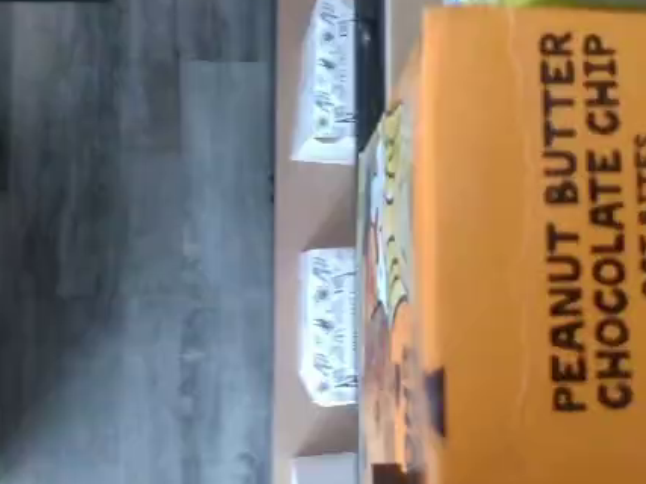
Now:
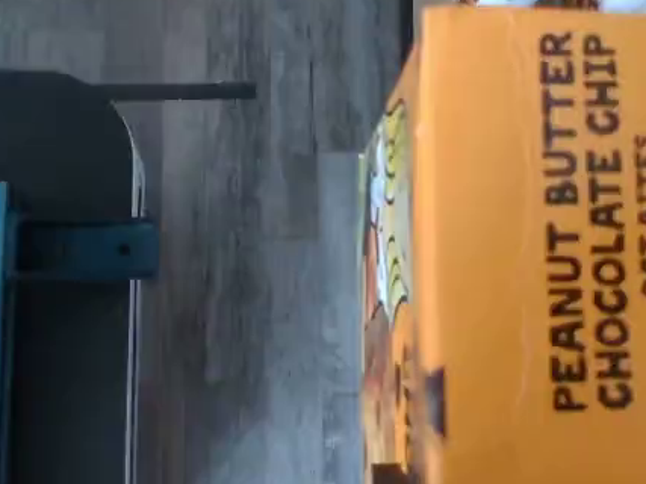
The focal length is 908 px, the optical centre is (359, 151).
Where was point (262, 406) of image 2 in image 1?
[117, 320]
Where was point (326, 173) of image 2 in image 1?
[189, 83]
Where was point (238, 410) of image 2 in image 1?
[91, 325]
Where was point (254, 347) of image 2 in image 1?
[110, 261]
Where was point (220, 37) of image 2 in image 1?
out of view
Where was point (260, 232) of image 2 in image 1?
[118, 143]
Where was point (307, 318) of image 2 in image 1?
[167, 232]
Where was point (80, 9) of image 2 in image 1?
out of view
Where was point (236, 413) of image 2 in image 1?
[90, 328]
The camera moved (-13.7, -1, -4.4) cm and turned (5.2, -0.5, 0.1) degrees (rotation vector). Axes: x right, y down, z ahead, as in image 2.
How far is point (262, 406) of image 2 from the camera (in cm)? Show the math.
Match in image 1: (117, 320)
Lens distortion: small
Corrected for the turn = (117, 320) rotated by (-5.2, 0.5, -0.1) degrees = (121, 407)
Disparity in x = 121 - 262 = -141 px
Pixels from centre = 121 - 359 = -238 px
Depth = (focal length * move right - pixels from centre * move ahead) / disparity = (908 * (-13.7) - (-238) * (-4.4)) / (-141) = (-12439.6 - 1047.2) / (-141) = -13486.8 / (-141) = 95.7 cm
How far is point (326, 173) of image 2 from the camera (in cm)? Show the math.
Match in image 1: (189, 83)
Lens distortion: small
Corrected for the turn = (189, 83) rotated by (-5.2, 0.5, -0.1) degrees = (198, 166)
Disparity in x = 198 - 326 = -128 px
Pixels from centre = 198 - 359 = -161 px
Depth = (focal length * move right - pixels from centre * move ahead) / disparity = (908 * (-13.7) - (-161) * (-4.4)) / (-128) = (-12439.6 - 708.4) / (-128) = -13148 / (-128) = 102.7 cm
